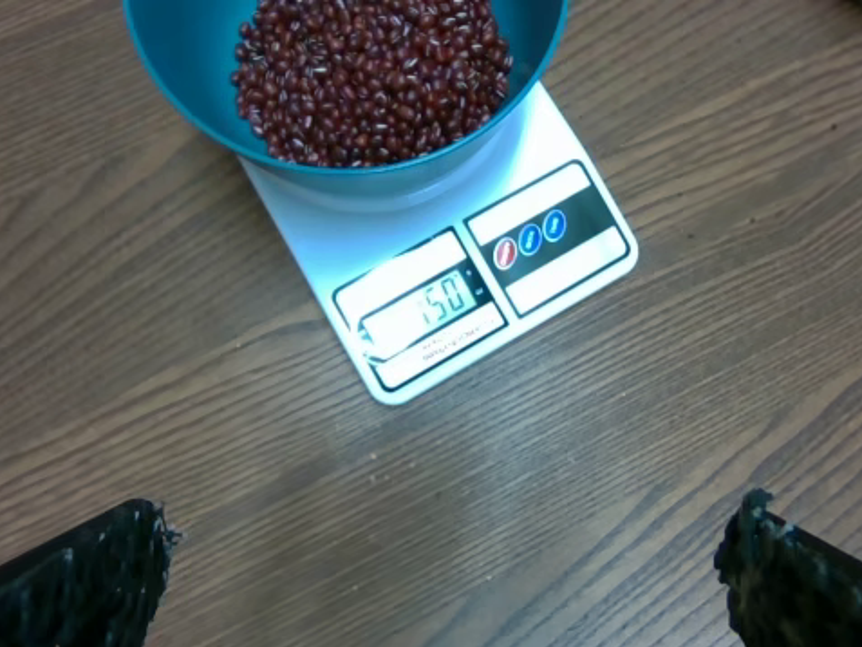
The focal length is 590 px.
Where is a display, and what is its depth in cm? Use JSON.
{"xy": [429, 308], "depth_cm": 28.6}
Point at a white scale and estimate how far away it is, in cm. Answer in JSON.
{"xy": [441, 268], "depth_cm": 28.7}
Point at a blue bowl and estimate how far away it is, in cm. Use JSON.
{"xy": [185, 29], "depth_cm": 24.6}
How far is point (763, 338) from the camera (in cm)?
30.7
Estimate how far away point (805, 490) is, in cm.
29.5
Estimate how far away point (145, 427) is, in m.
0.288
